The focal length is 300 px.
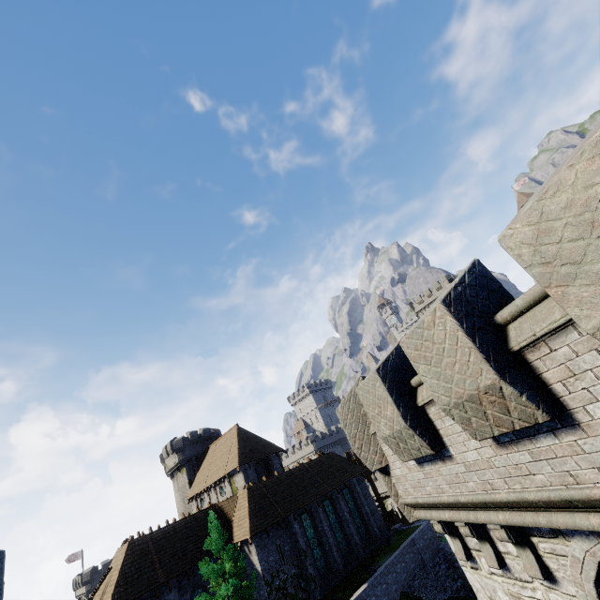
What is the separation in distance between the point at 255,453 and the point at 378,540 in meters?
16.1

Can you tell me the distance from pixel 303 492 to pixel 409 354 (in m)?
29.0

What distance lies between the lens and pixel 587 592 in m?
4.20

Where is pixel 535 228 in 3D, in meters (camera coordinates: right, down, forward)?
(2.23, -0.68, 2.83)

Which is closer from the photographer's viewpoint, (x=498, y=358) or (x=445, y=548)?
(x=498, y=358)

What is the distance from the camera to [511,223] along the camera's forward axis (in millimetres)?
3053

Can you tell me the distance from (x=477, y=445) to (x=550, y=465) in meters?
1.11

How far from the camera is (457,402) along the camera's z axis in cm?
433

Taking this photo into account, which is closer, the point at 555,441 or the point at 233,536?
the point at 555,441

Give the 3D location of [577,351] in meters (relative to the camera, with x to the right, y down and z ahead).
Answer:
(2.98, 0.55, 3.22)

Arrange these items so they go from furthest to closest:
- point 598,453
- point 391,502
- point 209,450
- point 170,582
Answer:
point 391,502, point 209,450, point 170,582, point 598,453

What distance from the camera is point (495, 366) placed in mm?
3682

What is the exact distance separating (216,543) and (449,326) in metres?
21.5

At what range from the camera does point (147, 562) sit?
850 inches

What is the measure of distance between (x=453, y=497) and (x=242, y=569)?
18.7m

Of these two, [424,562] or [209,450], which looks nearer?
[424,562]

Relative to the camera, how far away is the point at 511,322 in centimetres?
391

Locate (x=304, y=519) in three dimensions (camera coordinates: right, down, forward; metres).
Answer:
(0.38, 19.61, 26.77)

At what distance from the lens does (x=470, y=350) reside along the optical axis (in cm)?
387

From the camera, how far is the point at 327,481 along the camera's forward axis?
3056cm

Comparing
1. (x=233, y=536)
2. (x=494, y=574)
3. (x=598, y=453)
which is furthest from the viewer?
(x=233, y=536)

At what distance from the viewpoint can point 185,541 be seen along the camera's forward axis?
2367 cm

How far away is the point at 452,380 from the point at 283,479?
98.3ft
